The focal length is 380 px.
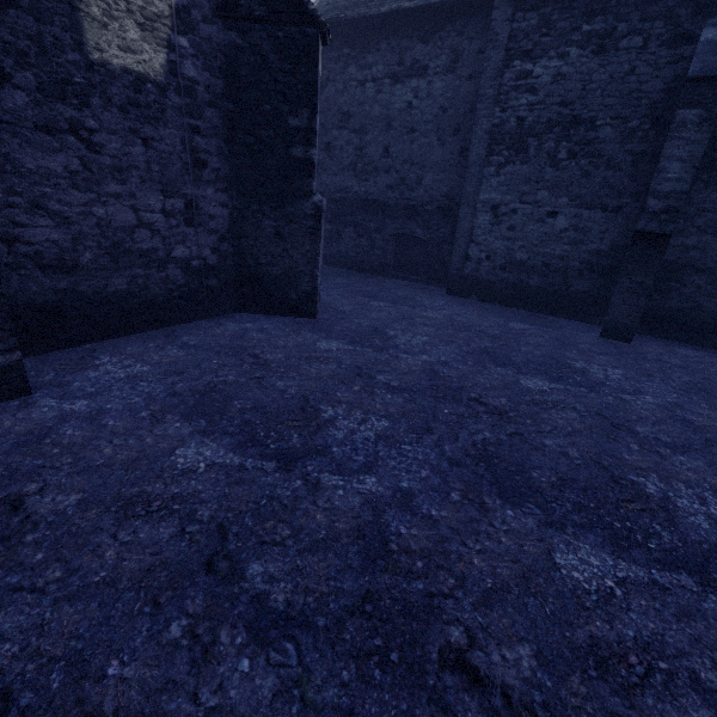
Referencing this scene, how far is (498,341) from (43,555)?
714cm

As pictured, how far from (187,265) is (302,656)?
630 centimetres

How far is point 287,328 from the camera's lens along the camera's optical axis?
7244 mm

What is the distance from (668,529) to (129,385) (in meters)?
5.73

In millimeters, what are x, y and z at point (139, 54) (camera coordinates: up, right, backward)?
(4172, -3005, -5342)

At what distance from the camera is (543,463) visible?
388cm

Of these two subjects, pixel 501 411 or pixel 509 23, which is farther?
pixel 509 23

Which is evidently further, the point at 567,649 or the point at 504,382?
the point at 504,382

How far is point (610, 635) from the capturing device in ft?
7.52

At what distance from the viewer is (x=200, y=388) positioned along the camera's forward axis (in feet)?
15.7

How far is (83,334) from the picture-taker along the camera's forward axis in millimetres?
5708

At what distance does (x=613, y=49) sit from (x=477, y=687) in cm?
1096

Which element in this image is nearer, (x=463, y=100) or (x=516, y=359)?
(x=516, y=359)

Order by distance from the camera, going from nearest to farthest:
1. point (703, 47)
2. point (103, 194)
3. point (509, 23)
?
point (103, 194) < point (703, 47) < point (509, 23)

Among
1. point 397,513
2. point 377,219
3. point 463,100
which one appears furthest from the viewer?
point 377,219

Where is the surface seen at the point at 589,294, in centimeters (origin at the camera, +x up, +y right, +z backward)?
(154, 561, -919)

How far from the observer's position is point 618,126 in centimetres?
808

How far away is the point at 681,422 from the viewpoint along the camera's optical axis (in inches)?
194

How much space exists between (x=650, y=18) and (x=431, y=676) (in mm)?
11209

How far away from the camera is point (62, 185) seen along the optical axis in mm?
5048

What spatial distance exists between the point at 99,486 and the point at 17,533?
1.81 ft

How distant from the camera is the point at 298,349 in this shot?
247 inches

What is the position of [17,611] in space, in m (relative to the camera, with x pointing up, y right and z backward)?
(-1.44, -1.94, -2.19)
